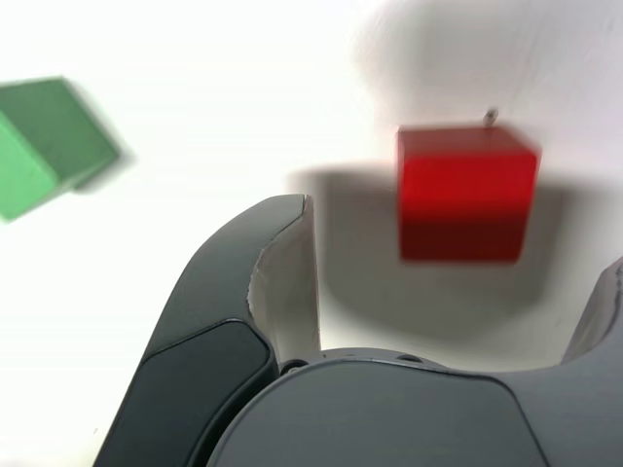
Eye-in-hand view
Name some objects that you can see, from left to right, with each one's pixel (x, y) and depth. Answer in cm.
green cube: [50, 144], 14.8 cm
red cube: [465, 194], 12.0 cm

